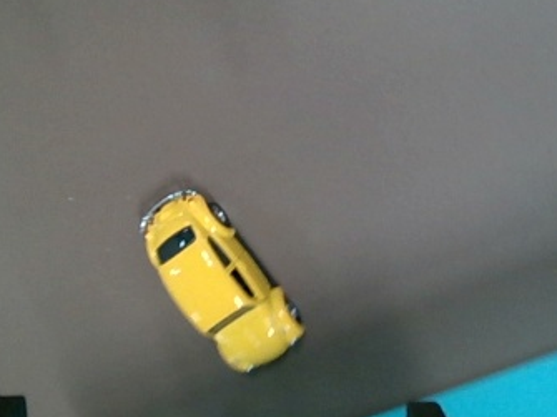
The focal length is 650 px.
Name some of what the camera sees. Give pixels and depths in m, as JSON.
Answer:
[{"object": "car", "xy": [221, 279], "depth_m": 0.344}]

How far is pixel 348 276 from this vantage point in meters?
0.37

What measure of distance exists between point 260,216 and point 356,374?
0.354 feet

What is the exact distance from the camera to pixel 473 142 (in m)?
0.34

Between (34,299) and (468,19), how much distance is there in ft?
0.99

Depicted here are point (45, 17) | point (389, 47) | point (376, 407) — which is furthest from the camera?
point (376, 407)

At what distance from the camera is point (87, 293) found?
0.39 metres

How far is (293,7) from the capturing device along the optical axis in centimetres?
33.5

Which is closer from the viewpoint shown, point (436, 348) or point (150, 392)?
point (436, 348)

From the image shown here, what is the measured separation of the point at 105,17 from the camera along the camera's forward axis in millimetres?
352

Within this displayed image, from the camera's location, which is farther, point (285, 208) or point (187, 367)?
point (187, 367)

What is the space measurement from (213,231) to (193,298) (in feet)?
0.12

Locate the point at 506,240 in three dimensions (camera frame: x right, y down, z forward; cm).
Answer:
(12.2, 1.7, 34.7)

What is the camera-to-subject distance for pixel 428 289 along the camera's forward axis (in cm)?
36.0

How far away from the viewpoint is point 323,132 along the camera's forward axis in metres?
0.35

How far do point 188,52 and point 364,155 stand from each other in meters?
0.11

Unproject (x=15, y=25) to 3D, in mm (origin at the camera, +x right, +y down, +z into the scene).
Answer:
(-151, -105, 360)

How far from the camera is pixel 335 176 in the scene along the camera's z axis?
35.4 centimetres
